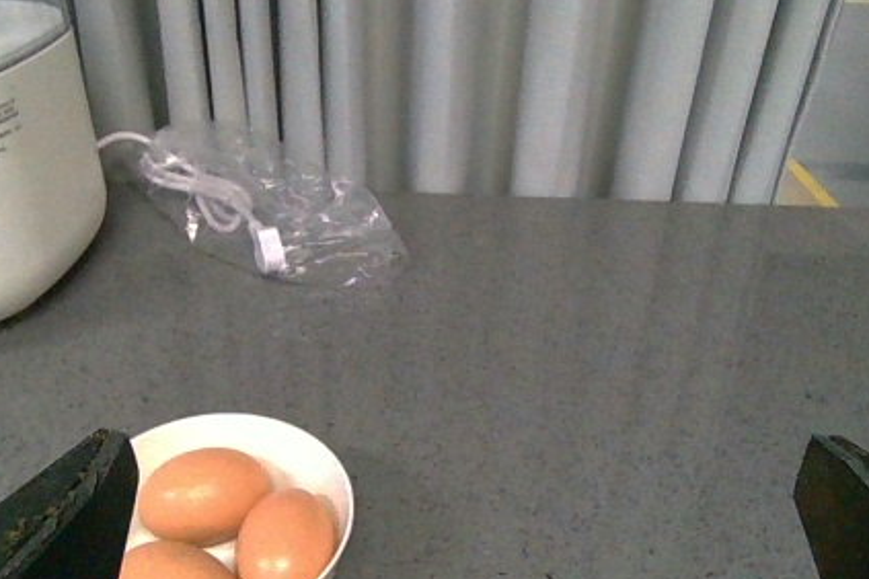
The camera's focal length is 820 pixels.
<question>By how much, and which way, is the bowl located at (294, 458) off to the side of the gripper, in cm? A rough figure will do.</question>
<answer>Left: 5 centimeters</answer>
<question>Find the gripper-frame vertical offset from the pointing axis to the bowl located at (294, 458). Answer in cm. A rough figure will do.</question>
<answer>Down: 20 centimeters</answer>
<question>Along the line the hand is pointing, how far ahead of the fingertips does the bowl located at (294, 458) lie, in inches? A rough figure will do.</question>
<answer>Approximately 8 inches</answer>
